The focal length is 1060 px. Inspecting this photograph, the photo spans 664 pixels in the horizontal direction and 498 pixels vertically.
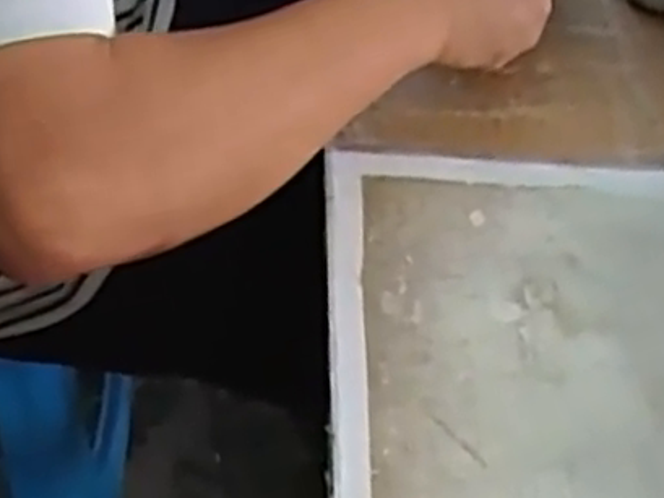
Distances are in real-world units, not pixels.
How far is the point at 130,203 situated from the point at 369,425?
14.5cm

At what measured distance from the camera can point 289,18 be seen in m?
0.52

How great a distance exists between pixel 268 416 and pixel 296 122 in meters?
0.89

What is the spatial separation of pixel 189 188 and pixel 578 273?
0.23 metres

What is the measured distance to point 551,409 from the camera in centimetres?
49.5

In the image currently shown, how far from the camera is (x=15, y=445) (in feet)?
3.31

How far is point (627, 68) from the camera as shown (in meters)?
0.70

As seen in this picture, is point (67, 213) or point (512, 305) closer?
point (67, 213)

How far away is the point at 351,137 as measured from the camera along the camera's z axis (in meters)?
0.62

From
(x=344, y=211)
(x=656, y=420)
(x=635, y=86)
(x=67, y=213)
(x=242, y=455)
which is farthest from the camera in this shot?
(x=242, y=455)

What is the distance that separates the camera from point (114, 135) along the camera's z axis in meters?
0.43

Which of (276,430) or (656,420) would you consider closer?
(656,420)

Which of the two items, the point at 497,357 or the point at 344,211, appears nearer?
the point at 497,357

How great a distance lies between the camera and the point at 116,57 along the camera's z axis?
445mm

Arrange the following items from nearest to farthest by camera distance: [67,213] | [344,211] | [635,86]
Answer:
[67,213], [344,211], [635,86]

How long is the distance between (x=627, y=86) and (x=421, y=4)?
0.19 metres

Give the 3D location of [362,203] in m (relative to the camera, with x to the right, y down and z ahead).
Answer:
(0.017, -0.025, 0.575)

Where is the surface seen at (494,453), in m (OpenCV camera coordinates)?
(0.072, 0.090, 0.476)

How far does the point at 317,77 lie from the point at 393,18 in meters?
0.08

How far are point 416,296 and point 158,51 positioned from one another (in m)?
0.18

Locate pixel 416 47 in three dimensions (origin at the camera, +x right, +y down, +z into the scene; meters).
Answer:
(0.045, -0.108, 0.566)

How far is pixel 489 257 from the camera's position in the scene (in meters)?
0.56

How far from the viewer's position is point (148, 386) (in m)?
1.35
